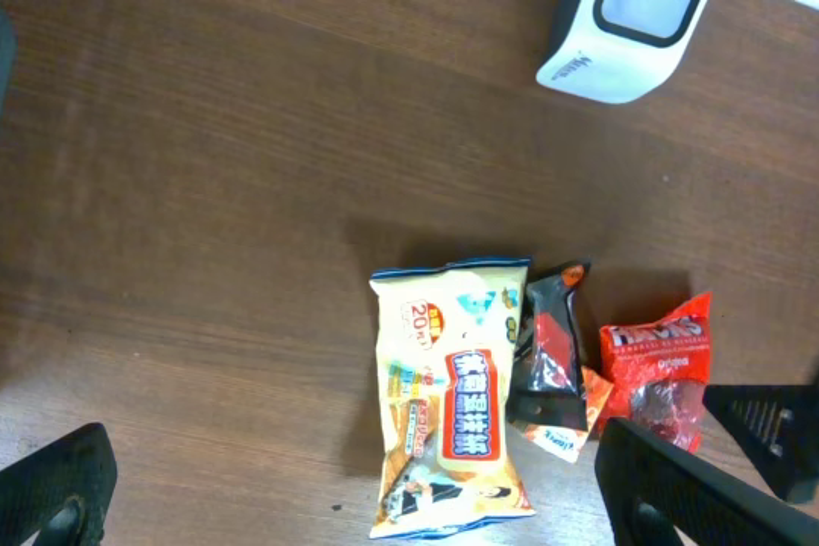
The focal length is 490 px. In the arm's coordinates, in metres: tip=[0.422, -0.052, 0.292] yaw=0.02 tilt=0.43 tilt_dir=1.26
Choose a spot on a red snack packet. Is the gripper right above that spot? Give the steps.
Red snack packet: at (655, 354)
Where the gripper would land: (302, 298)
Gap right in the picture ≈ 0.287 m
Gap up in the picture ≈ -0.043 m
Picture right, in the arm's axes = (cos(yaw), sin(yaw)) = (cos(0.02), sin(0.02)) = (1.000, 0.020)
Picture up, in the arm's axes = (-sin(yaw), cos(yaw)) = (-0.020, 1.000)
Move = gap right × picture right + gap up × picture up = 0.287 × (1.000, 0.020) + (-0.043) × (-0.020, 1.000) = (0.288, -0.037) m
New position = tip + move = (0.422, -0.052) + (0.288, -0.037) = (0.710, -0.089) m
Length of the move = √(0.288² + (-0.037)²) = 0.290 m
Lined up (within 0.02 m)? 0.290 ≥ 0.02, so no
